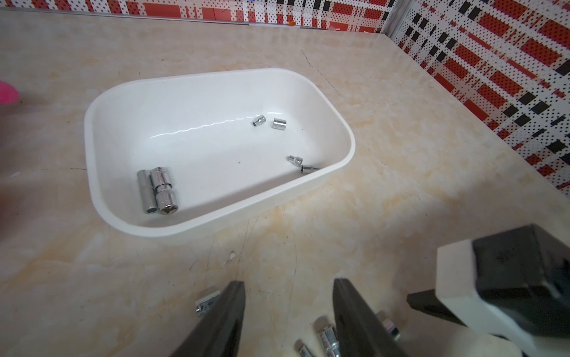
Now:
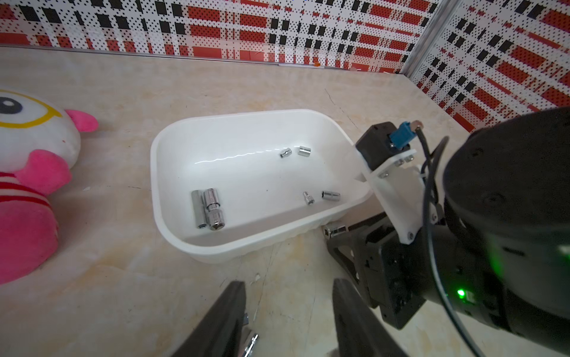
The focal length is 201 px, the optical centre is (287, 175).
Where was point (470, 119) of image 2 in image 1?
[450, 78]
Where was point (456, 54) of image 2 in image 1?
[437, 8]
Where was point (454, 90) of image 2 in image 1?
[435, 49]
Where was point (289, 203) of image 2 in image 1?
[264, 174]
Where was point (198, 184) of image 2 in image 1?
[156, 161]
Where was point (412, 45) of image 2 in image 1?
[393, 0]
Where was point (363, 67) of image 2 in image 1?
[342, 26]
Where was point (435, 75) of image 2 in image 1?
[417, 33]
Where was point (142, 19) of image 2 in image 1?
out of view
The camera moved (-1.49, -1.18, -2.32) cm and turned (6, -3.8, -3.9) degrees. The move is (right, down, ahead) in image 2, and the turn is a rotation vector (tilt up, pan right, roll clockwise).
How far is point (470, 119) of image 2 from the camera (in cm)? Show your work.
Match in image 1: (450, 78)
Lens distortion: small, but non-square pixels can throw off triangulation
Depth ≈ 60.1 cm
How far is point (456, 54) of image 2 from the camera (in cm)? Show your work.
Match in image 1: (437, 8)
Lens distortion: small, but non-square pixels can throw off triangulation
Depth ≈ 61.7 cm
